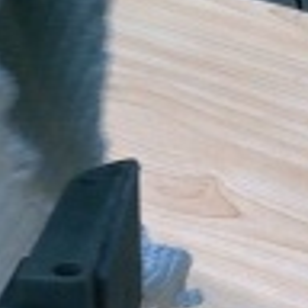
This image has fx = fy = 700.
Let me know whether pixel (133, 53) is farther from the camera than 70 centimetres.
[a] Yes
[b] No

[b] No

Estimate how far pixel (56, 219) lies from pixel (306, 8) in the physical scene.
[a] 80.9 centimetres
[b] 717.9 centimetres
[c] 167.5 centimetres
[d] 346.8 centimetres

[c] 167.5 centimetres

Report the depth value at pixel (306, 8).
[a] 64.5 centimetres
[b] 104.1 centimetres
[c] 168.1 centimetres
[d] 40.0 centimetres

[c] 168.1 centimetres

What's the depth of pixel (56, 219) in this frame?
[a] 9.0 centimetres
[b] 12.6 centimetres

[a] 9.0 centimetres

please estimate depth for pixel (56, 254)
[a] 8.0 centimetres
[b] 16.1 centimetres

[a] 8.0 centimetres

Next, the distance between pixel (133, 53) and pixel (229, 152).
[a] 4.5 centimetres
[b] 6.6 centimetres
[c] 14.2 centimetres
[d] 9.7 centimetres

[d] 9.7 centimetres

